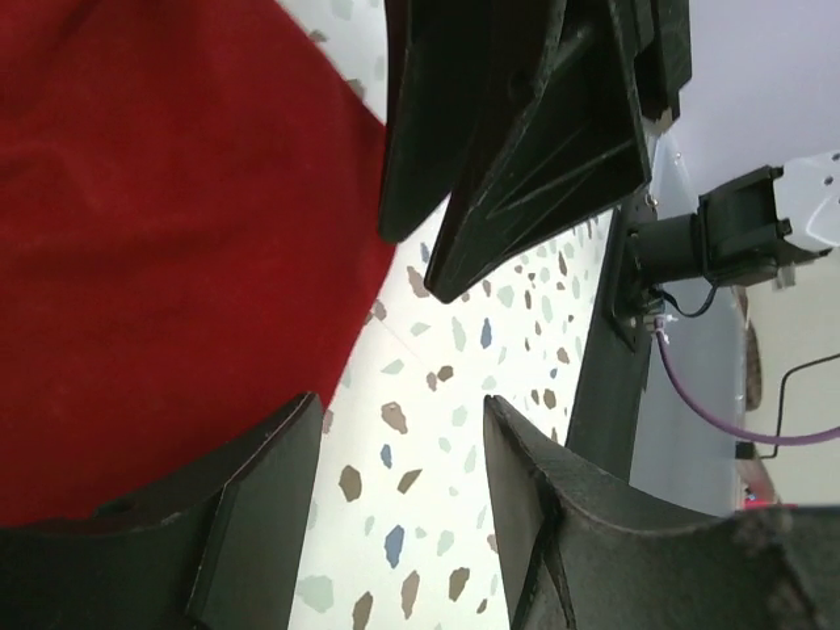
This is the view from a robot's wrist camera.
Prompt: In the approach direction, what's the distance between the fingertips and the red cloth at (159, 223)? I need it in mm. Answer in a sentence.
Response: I'd say 52 mm.

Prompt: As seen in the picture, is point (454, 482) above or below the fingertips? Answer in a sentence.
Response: In the picture, point (454, 482) is below the fingertips.

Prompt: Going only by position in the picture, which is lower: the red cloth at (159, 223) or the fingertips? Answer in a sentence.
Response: In the picture, the fingertips appear lower than the red cloth at (159, 223).

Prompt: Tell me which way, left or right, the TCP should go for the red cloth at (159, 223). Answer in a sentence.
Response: The answer is left.

